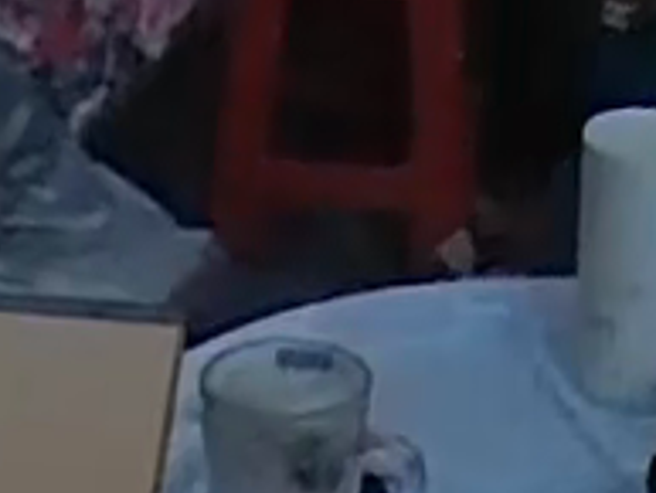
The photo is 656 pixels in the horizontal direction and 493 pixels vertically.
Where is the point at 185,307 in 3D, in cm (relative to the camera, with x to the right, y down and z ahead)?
(-10.4, 4.5, 144.2)

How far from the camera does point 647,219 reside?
993 mm

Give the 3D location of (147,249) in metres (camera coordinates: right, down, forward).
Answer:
(-0.131, 0.003, 1.439)

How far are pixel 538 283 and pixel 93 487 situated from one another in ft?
1.410

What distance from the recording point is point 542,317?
3.582 ft

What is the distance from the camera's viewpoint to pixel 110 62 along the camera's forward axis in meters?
1.765

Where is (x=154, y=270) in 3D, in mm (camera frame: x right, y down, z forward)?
(-125, 18, 1425)

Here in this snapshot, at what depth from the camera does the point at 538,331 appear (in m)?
1.080

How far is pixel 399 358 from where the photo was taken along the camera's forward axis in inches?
41.61

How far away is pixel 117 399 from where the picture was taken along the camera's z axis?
30.92 inches

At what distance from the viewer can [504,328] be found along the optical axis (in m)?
1.084

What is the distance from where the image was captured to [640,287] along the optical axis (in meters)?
1.010

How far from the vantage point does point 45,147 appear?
1630 mm

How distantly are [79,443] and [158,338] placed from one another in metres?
0.100
